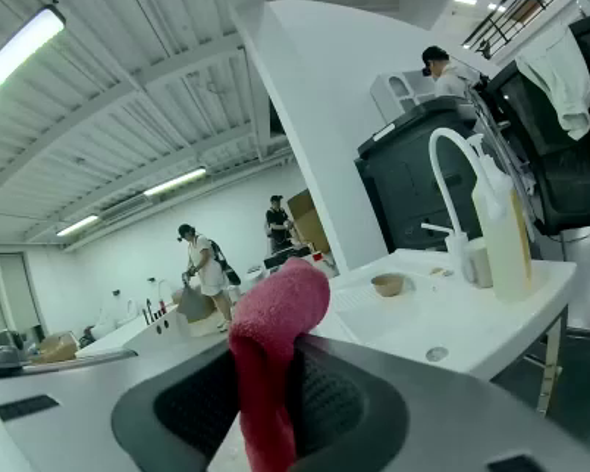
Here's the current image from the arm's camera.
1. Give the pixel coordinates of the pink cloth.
(275, 349)
